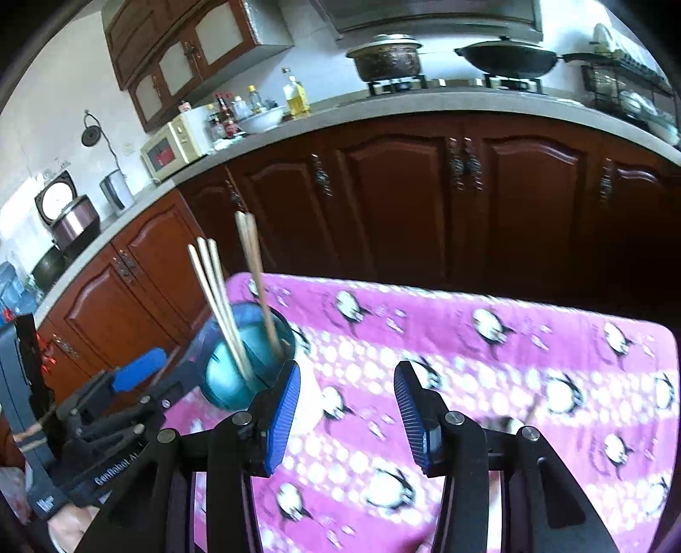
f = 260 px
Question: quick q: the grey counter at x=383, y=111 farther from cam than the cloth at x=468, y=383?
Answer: Yep.

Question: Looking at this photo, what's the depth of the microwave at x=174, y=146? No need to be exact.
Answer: 1.00 meters.

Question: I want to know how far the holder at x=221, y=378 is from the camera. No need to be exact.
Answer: 0.27 meters.

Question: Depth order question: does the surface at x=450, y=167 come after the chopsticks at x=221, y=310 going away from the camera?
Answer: Yep.

